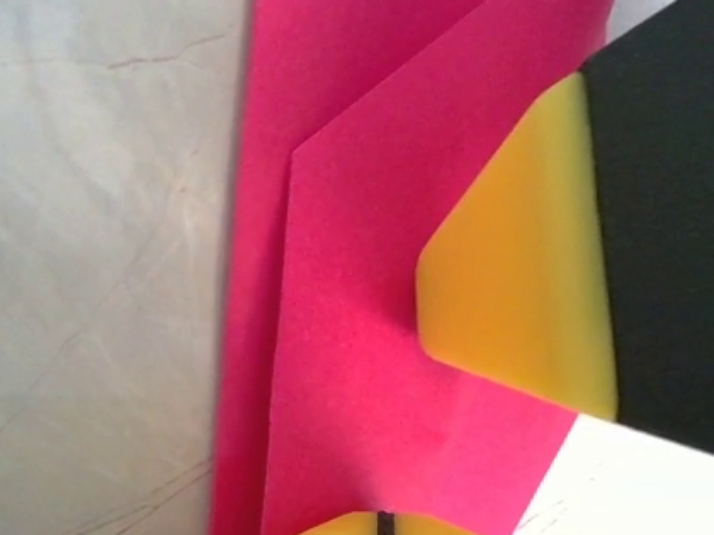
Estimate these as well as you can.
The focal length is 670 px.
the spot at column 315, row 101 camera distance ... 9.9 centimeters
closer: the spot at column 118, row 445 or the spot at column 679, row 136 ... The spot at column 679, row 136
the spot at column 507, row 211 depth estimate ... 7.6 centimeters
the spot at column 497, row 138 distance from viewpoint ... 12.2 centimeters
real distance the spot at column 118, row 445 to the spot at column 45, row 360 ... 1.4 centimeters
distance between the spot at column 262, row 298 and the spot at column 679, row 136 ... 5.7 centimeters
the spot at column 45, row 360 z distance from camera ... 7.7 centimeters
